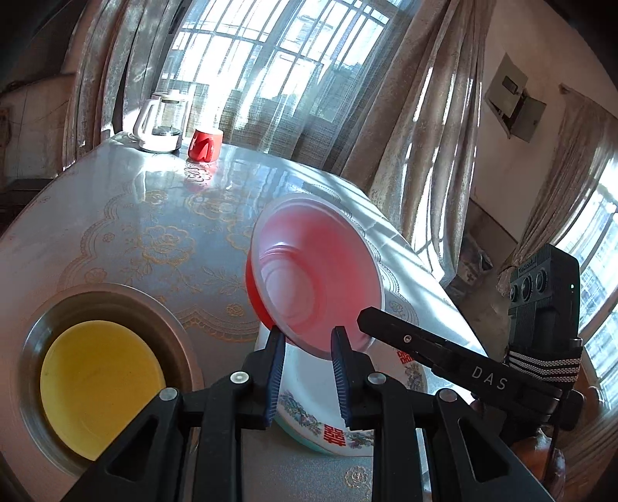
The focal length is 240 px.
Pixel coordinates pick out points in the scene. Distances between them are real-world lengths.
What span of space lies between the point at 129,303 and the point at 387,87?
1.186 meters

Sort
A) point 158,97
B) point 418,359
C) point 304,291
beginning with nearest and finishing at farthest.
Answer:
1. point 418,359
2. point 304,291
3. point 158,97

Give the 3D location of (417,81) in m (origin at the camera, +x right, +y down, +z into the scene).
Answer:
(0.508, -0.866, 0.742)

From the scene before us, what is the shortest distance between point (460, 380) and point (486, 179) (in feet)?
7.650

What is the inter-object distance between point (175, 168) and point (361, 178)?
2.902 ft

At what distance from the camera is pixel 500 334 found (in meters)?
1.600

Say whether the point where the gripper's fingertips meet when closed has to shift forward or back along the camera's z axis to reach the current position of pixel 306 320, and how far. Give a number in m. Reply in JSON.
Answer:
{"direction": "forward", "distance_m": 0.050}

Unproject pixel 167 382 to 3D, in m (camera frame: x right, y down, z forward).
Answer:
(-0.116, 0.094, 0.156)

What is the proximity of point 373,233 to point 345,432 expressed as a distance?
544 mm

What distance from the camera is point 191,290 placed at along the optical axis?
262 mm

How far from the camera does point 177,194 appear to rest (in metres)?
0.397

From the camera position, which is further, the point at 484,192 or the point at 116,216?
the point at 484,192

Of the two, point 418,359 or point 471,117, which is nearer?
point 418,359

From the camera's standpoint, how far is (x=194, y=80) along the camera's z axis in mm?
699

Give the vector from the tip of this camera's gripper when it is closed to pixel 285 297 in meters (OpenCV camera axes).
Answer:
(-0.016, -0.013, 0.047)

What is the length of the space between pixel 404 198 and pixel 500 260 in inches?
58.68

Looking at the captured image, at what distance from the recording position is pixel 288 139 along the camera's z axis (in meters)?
1.034

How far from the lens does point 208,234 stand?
1.152ft

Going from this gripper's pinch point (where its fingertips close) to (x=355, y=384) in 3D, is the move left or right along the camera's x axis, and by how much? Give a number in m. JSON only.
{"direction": "right", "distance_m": 0.017}

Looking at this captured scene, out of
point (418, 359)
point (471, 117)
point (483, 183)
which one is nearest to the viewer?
point (418, 359)

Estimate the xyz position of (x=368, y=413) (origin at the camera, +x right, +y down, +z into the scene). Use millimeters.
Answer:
(20, 47, 66)

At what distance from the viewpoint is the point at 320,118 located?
100.9cm

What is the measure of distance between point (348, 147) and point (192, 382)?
3.852ft

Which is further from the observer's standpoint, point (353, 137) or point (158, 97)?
point (353, 137)

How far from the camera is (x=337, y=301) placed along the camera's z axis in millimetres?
192

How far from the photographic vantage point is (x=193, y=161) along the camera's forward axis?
0.532 meters

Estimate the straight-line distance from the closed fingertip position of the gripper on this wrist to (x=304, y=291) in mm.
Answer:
61
